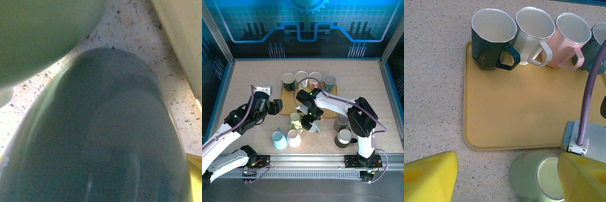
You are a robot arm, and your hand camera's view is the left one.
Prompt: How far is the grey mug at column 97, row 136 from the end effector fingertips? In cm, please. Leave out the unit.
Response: 3.0

